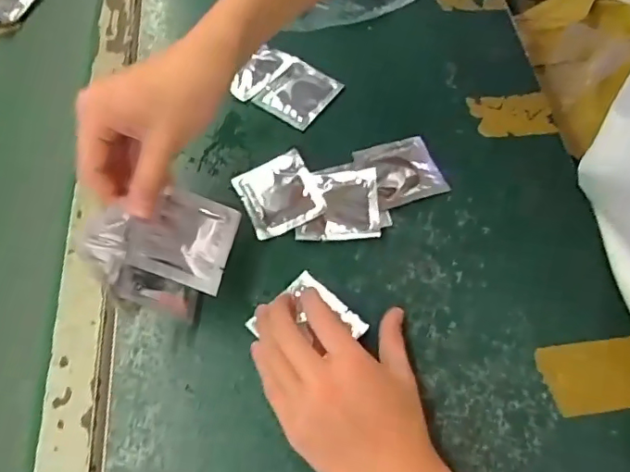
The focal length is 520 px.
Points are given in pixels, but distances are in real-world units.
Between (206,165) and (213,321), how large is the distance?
0.151 metres

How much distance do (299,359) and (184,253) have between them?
110mm

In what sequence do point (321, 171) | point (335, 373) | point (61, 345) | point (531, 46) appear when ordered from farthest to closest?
point (531, 46) > point (321, 171) > point (61, 345) > point (335, 373)

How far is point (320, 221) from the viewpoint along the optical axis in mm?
436

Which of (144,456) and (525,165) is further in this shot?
(525,165)

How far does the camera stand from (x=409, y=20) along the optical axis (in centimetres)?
56.2

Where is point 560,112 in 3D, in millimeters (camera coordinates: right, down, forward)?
(597, -301, 1274)

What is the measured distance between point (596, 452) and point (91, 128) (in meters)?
0.396

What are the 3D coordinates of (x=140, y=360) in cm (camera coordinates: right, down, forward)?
(-12.8, 9.2, 38.4)

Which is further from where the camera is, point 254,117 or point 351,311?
point 254,117

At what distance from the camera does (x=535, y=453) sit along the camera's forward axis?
0.355m

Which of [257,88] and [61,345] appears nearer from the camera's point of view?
[61,345]

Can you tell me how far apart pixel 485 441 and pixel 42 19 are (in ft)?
1.970

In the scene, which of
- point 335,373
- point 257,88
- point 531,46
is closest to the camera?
point 335,373

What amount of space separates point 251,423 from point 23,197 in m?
0.437

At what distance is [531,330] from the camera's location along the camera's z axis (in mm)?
394

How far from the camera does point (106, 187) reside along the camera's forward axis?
1.158 feet

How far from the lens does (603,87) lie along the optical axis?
4.020 ft

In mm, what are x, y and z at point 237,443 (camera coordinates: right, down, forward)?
(-53, 142, 358)

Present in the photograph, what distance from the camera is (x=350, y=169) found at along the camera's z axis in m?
0.458

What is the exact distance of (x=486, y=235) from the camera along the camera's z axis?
433mm

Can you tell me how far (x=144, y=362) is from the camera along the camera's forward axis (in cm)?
38.4
